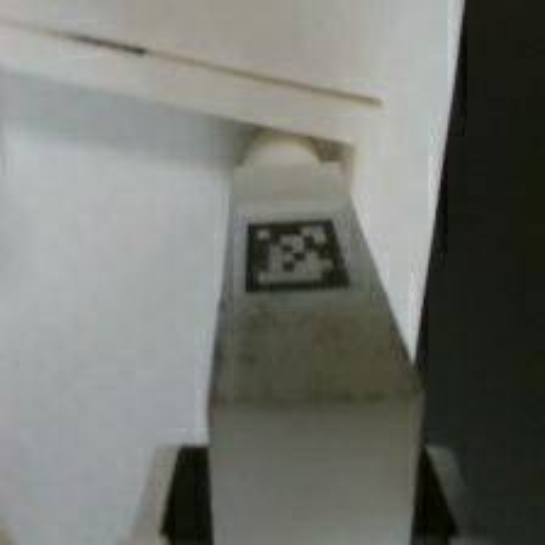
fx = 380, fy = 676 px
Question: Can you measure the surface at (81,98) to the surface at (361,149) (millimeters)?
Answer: 95 millimeters

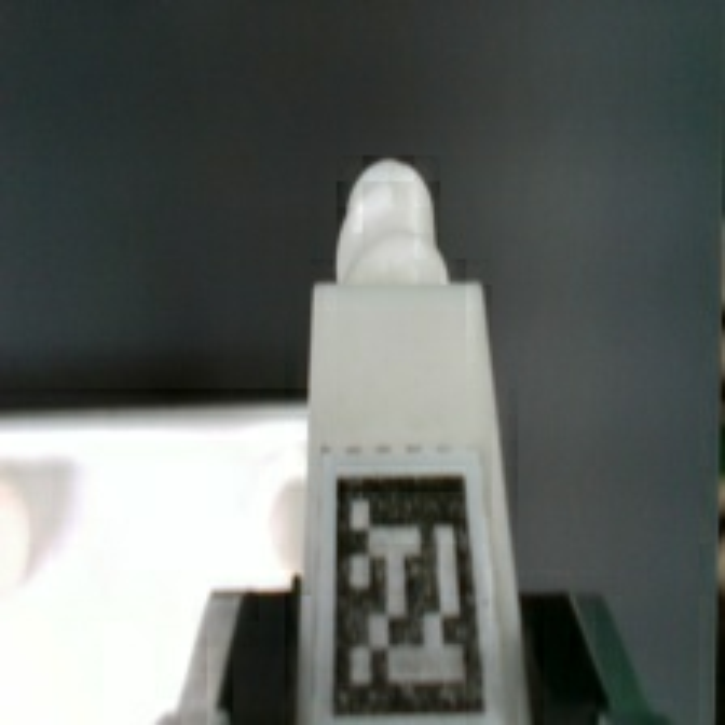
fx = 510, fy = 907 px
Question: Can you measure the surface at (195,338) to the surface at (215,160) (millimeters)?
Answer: 41 millimeters

